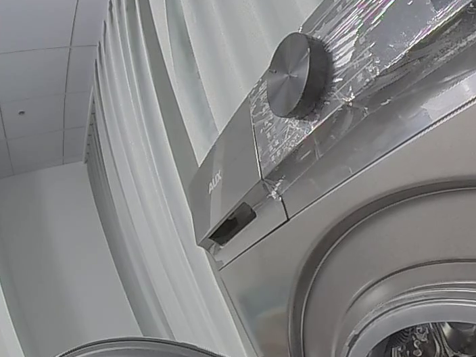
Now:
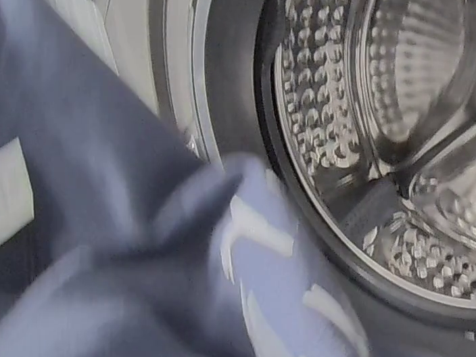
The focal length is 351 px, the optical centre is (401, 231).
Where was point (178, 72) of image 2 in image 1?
out of view
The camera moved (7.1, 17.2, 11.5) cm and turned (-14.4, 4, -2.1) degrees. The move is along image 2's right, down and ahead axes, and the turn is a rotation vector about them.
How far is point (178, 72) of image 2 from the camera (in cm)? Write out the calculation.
Match in image 1: out of view, so can't triangulate
Estimated depth: about 24.8 cm
